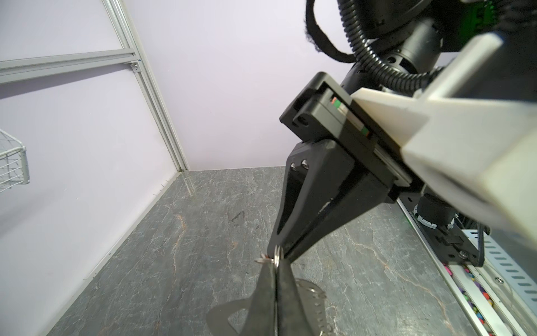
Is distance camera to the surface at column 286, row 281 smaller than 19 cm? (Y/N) Y
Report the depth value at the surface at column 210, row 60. The depth is 59.0 cm.
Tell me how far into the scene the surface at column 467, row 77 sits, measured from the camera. 5.7 cm.
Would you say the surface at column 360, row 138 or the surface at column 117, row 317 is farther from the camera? That would be the surface at column 117, row 317.
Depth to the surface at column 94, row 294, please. 38.7 cm.
